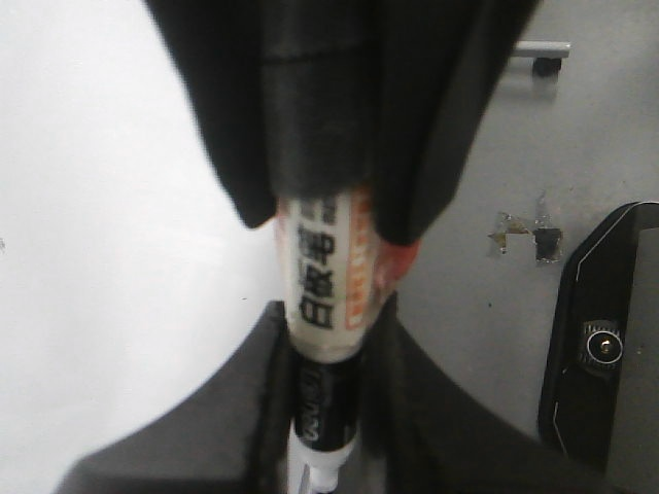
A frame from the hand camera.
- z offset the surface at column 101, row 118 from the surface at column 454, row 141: 9 in
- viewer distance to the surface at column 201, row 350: 14 in
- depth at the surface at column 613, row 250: 35 in
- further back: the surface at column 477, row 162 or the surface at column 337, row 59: the surface at column 477, row 162
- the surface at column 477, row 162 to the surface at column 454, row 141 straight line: 45 in
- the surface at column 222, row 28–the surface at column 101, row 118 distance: 11 in
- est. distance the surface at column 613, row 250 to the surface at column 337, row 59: 37 in
